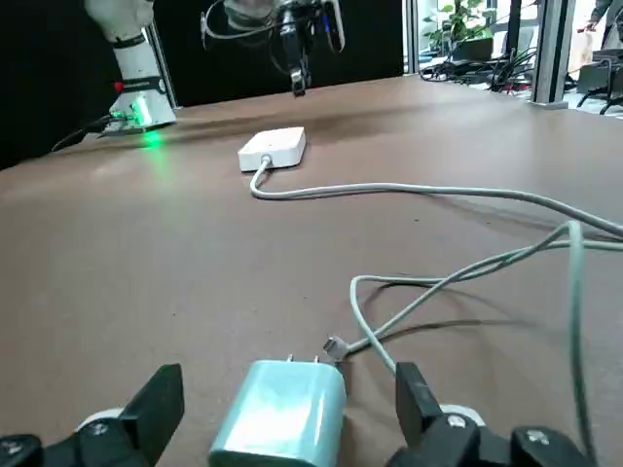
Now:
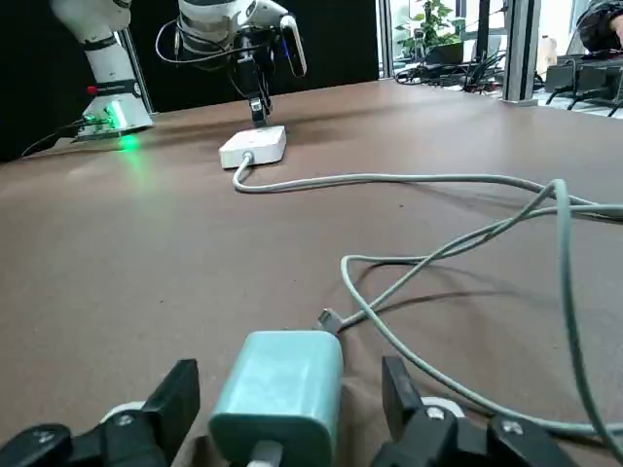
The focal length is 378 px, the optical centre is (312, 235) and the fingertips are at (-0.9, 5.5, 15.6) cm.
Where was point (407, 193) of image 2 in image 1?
[425, 205]
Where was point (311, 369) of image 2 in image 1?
[311, 406]
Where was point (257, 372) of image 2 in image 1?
[257, 406]
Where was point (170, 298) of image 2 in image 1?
[180, 311]
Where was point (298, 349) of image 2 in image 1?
[299, 383]
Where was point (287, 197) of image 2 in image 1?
[304, 204]
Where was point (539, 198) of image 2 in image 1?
[555, 235]
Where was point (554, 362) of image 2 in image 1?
[564, 405]
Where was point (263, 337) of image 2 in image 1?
[266, 367]
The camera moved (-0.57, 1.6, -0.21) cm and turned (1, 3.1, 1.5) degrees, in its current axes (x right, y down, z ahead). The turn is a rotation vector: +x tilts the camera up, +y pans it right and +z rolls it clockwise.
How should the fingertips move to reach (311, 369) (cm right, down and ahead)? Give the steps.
In image 1: (311, 406)
Lens distortion: small
Without the rotation = (311, 406) rotated by (-1, -3.1, -1.5) degrees = (295, 414)
Disparity in y = 414 - 369 = 45 px
Pixels from centre = 414 - 235 = 179 px
Depth = (focal length * move down - pixels from centre * move ahead) / disparity = (378 * 1.6 - 179 * (-0.21)) / 45 = (604.8 - (-37.59)) / 45 = 642.39 / 45 = 14.3 cm
Right of the camera = (x - centre x) * depth / focal length = (311 - 312) * 14.3 / 378 = 0.0 cm
Down from the camera = (y - centre y) * depth / focal length = (369 - 235) * 14.3 / 378 = 5.1 cm
From the fingertips = (right, down, depth) - fingertips = (0.0, 5.1, 14.3) - (-0.9, 5.5, 15.6) = (0.9, -0.4, -1.3) cm
Between the fingers? yes
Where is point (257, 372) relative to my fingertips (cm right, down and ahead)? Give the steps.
In image 1: (257, 406)
Lens distortion: small
Without the rotation = (257, 406) rotated by (-1, -3.1, -1.5) degrees = (240, 417)
Disparity in y = 417 - 372 = 45 px
Pixels from centre = 417 - 235 = 182 px
Depth = (focal length * move down - pixels from centre * move ahead) / disparity = (378 * 1.6 - 182 * (-0.21)) / 45 = (604.8 - (-38.22)) / 45 = 643.02 / 45 = 14.3 cm
Right of the camera = (x - centre x) * depth / focal length = (257 - 312) * 14.3 / 378 = -2.1 cm
Down from the camera = (y - centre y) * depth / focal length = (372 - 235) * 14.3 / 378 = 5.2 cm
From the fingertips = (right, down, depth) - fingertips = (-2.1, 5.2, 14.3) - (-0.9, 5.5, 15.6) = (-1.2, -0.3, -1.3) cm
Between the fingers? yes
